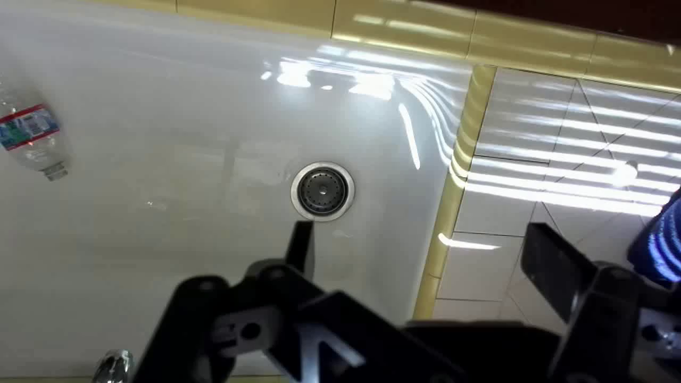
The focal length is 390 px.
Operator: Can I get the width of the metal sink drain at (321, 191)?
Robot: 11.2 cm
